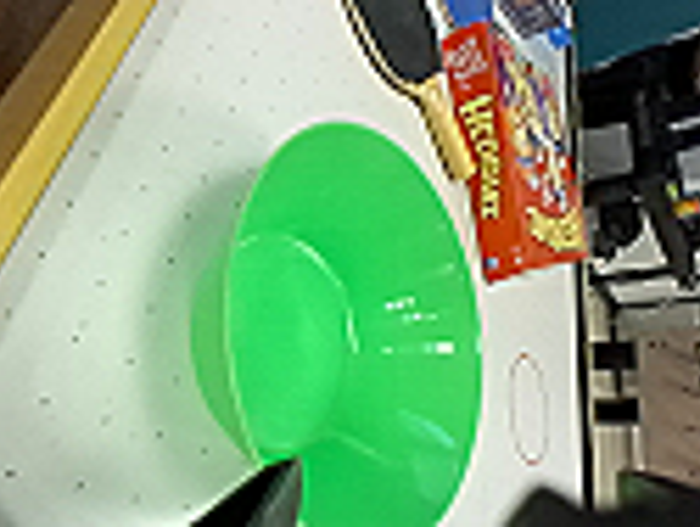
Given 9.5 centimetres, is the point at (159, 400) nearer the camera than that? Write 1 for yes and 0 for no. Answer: 0
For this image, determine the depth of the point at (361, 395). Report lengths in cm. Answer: 30.2 centimetres
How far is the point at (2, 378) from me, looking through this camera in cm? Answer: 18.3 centimetres
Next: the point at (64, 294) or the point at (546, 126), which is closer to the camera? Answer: the point at (64, 294)
